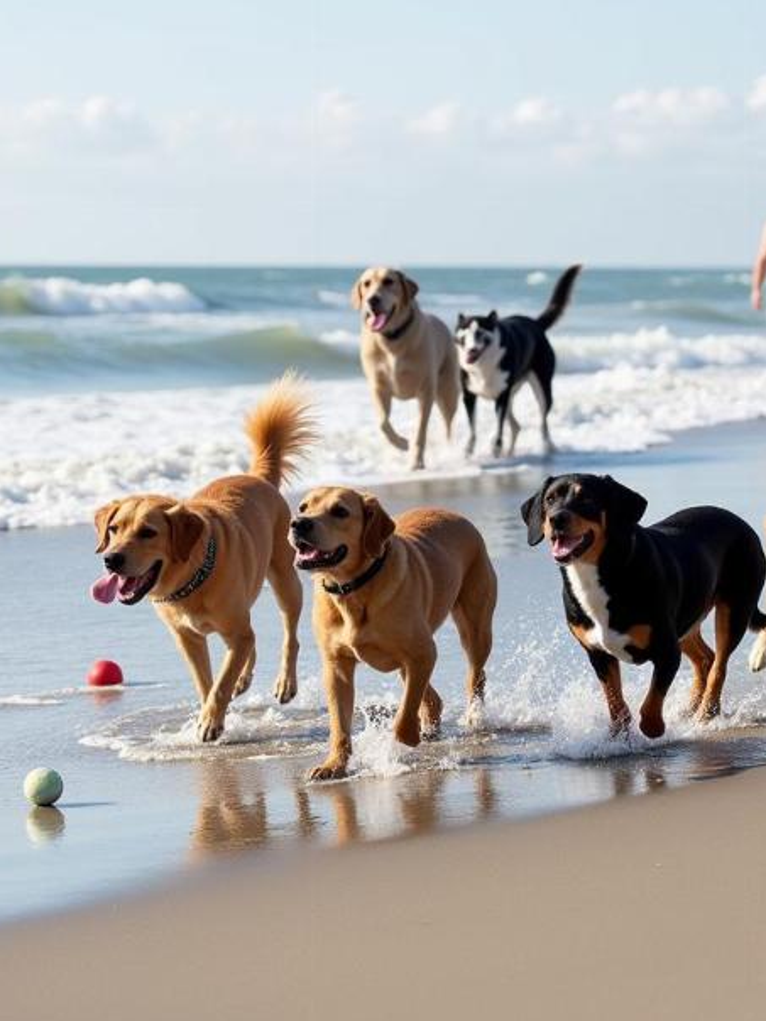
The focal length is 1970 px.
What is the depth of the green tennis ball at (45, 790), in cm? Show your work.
Edge pixels: (23, 787), (64, 787)
Physical span ≈ 11.6 cm
Apparent span = 64 − 23 = 41 px
Distance from the camera = focal length × physical span ÷ apparent span = 1970 × 11.6 ÷ 41 = 557.4 cm
